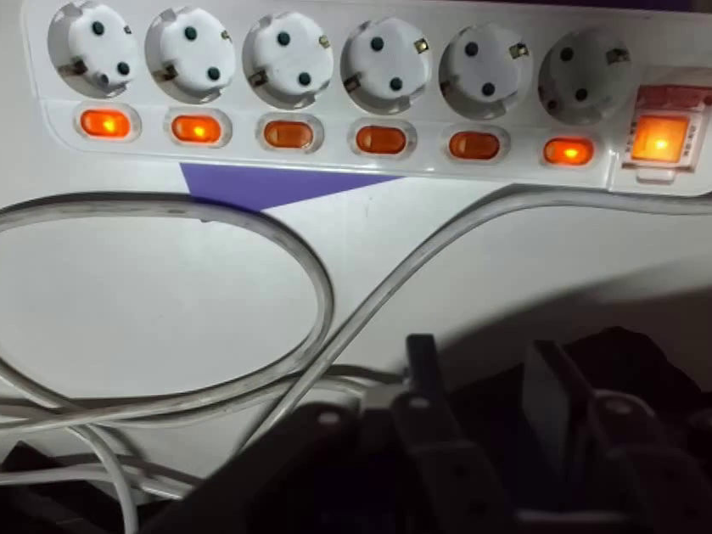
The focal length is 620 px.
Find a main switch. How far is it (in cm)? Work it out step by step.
Position in the image: (661, 137)
Edges: (635, 135), (686, 142)
Span in pixels = √((686 − 635)² + (142 − 135)²) = 51 px
Physical span ≈ 2.3 cm
Distance from the camera = focal length × physical span ÷ span in pixels = 620 × 2.3 ÷ 51 = 28.0 cm
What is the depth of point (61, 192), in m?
0.339
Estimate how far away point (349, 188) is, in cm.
32.9
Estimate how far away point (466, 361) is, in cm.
37.2
